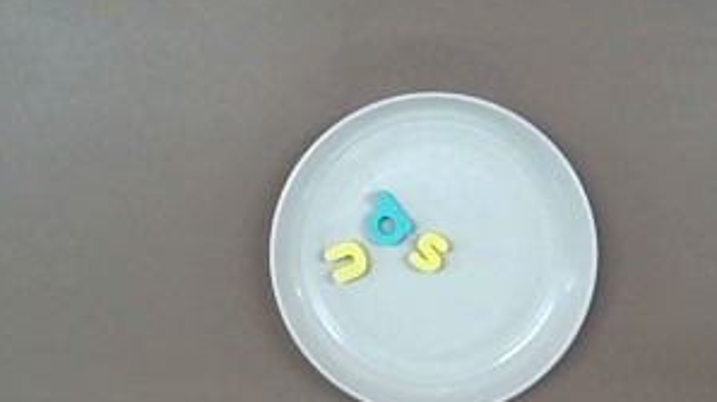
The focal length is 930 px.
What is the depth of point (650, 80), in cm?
57.4
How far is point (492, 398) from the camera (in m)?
0.584
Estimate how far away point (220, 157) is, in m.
0.585
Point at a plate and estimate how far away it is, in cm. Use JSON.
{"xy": [446, 340], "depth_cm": 58.8}
